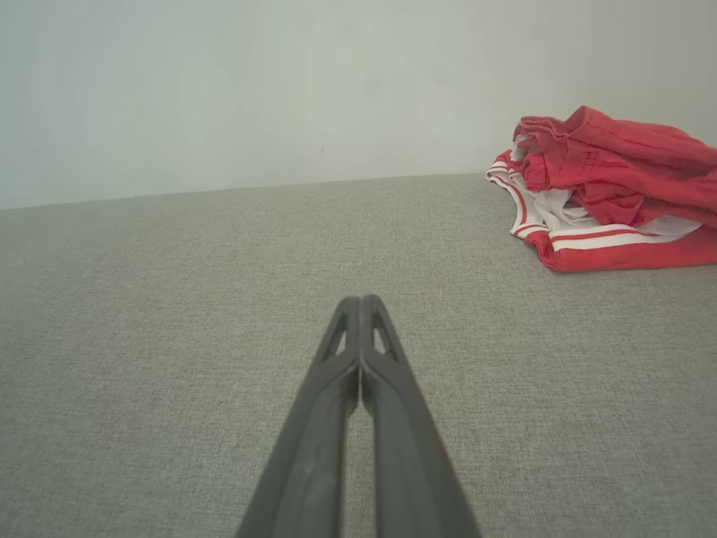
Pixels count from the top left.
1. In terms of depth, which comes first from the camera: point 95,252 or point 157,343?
point 157,343
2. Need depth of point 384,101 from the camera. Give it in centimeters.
57.9
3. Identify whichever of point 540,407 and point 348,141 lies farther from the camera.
point 348,141
